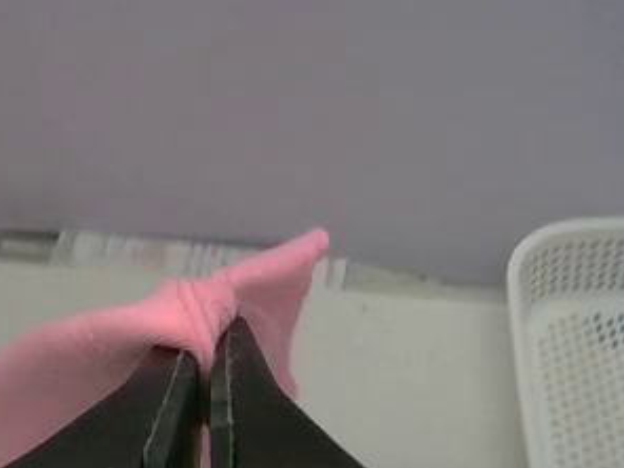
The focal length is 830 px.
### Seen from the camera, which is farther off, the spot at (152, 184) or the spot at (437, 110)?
My answer is the spot at (152, 184).

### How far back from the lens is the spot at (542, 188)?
Somewhere near 75.5 cm.

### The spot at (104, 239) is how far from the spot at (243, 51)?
approx 30.9 cm

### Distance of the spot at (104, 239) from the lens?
Estimated at 90.0 cm.

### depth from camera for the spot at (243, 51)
It's roughly 69.9 cm from the lens.

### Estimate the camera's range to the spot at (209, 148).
I'd say 78.8 cm.

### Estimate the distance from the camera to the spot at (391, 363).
Maybe 76.5 cm.

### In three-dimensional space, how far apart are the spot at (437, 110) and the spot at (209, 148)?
~21.8 cm

